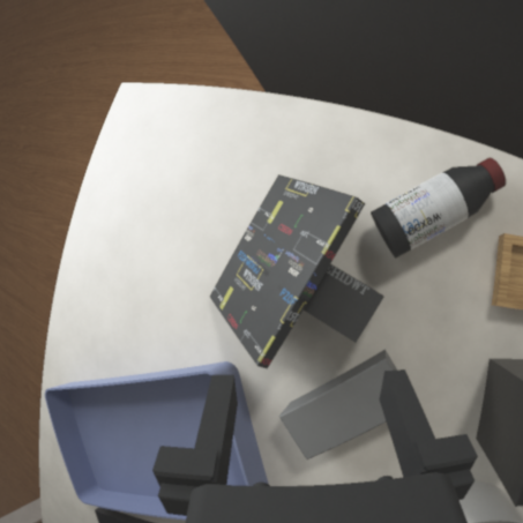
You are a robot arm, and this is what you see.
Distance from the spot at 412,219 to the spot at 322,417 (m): 0.180 m
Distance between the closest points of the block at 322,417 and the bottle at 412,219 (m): 0.082 m
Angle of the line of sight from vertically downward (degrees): 19 deg
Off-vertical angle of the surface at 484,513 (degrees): 2 deg
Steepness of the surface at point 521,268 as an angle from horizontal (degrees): 0 deg
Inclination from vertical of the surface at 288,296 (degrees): 50 deg
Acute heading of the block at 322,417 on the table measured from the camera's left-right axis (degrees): 32 deg
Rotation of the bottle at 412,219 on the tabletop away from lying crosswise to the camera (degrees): 28 deg
